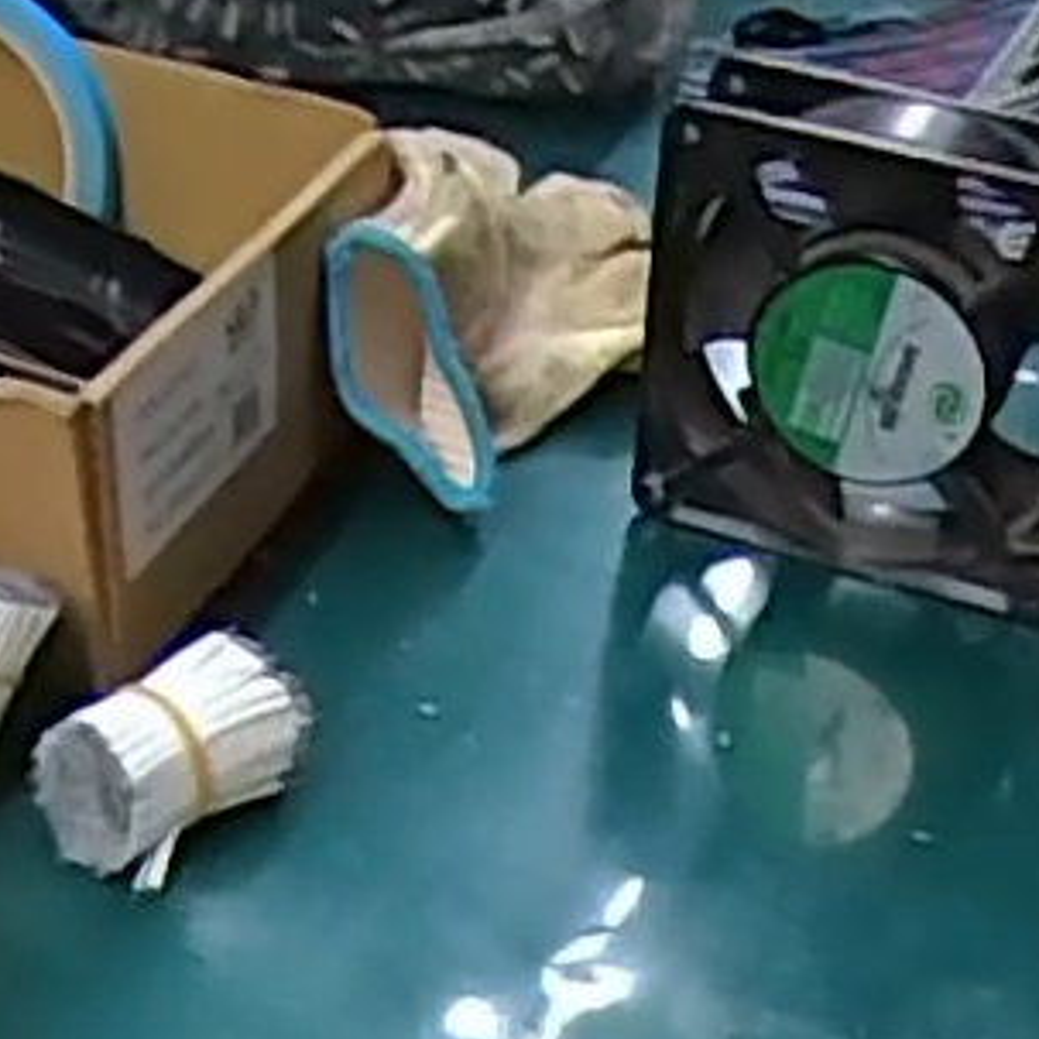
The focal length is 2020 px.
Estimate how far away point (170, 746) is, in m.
0.413
